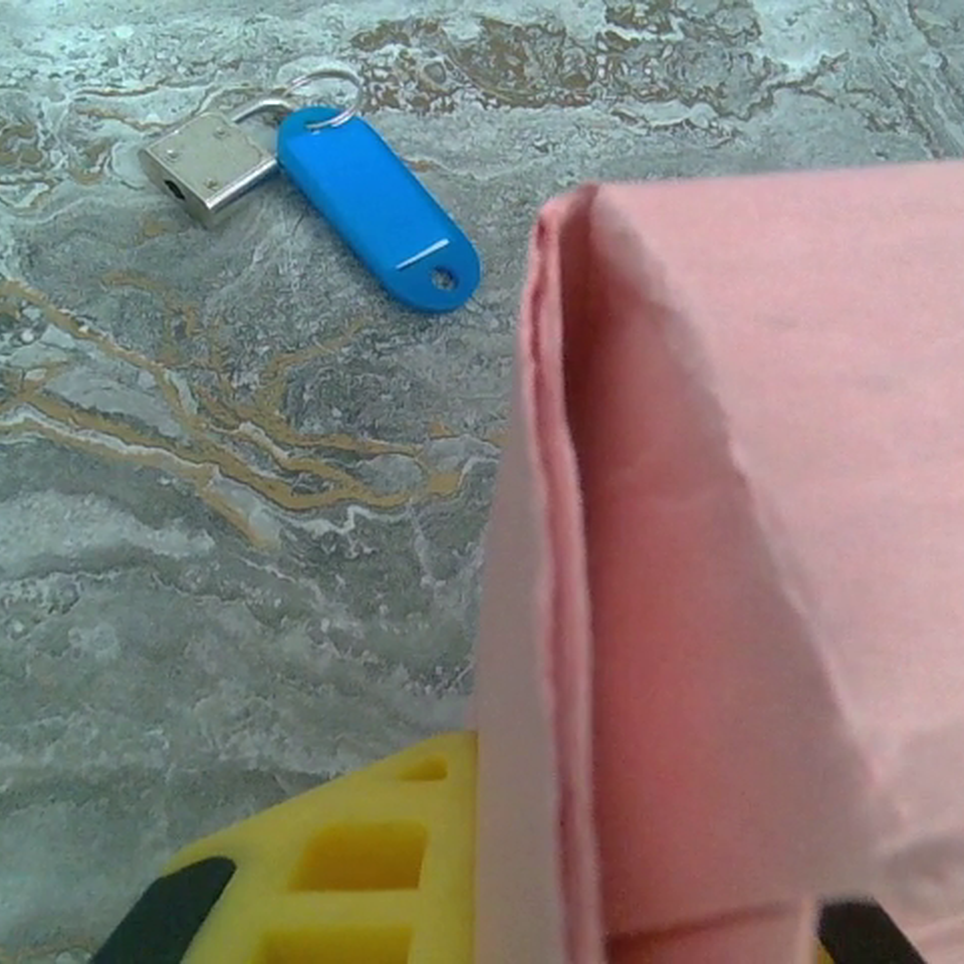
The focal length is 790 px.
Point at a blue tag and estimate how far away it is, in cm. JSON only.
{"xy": [384, 211], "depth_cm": 15.0}
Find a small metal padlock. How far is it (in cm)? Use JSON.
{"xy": [205, 161], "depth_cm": 14.2}
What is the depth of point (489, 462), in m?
0.144
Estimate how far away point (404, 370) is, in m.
0.146
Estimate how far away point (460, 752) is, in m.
0.083
